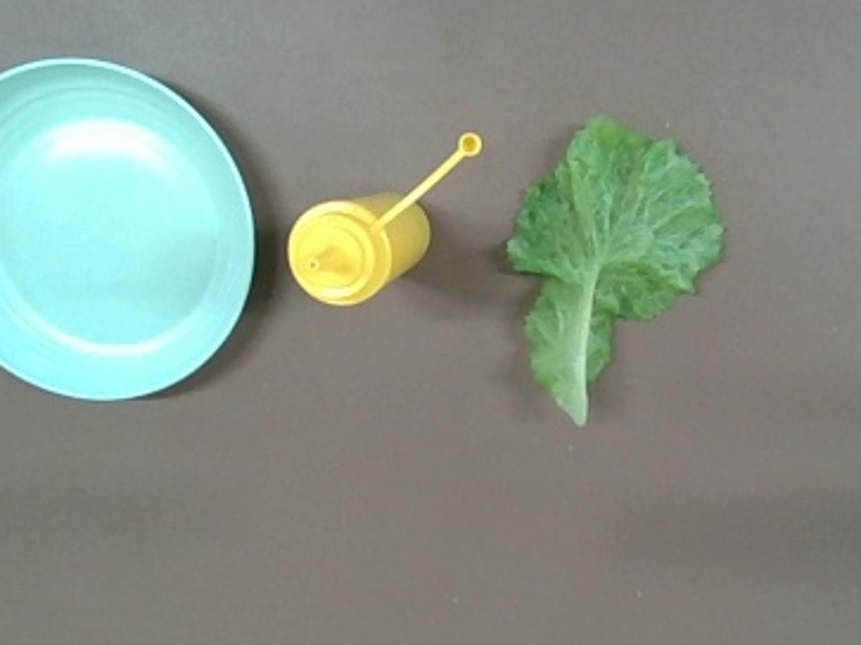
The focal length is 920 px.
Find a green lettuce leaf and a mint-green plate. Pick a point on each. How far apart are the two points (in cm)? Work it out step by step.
Green lettuce leaf: pixel (620, 231), depth ≈ 53.1 cm
Mint-green plate: pixel (86, 219), depth ≈ 55.2 cm
Gap in the image plane ≈ 32.0 cm
Depth gap = 55.2 - 53.1 = 2.1 cm
Distance = sqrt(gap in the image plane^2 + depth gap^2) = sqrt(32.0^2 + 2.1^2) = 32.1 cm
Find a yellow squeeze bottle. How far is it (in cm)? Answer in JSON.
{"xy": [352, 247], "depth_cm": 40.4}
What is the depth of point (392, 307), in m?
0.56
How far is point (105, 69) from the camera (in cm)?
51.1
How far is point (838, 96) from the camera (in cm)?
52.8
